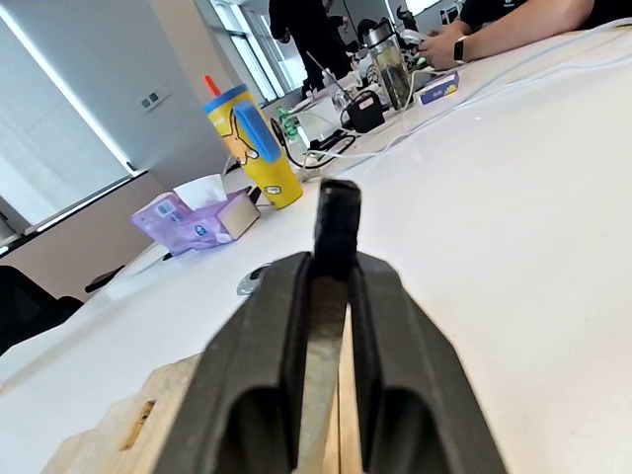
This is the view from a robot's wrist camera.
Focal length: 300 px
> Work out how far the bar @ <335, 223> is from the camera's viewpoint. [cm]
8.7 cm
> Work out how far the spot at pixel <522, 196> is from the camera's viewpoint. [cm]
22.4 cm
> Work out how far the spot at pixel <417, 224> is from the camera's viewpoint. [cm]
26.1 cm
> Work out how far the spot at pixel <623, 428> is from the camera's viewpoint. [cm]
10.1 cm
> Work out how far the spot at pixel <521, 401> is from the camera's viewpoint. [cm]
12.3 cm
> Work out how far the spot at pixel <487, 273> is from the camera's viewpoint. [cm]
18.4 cm
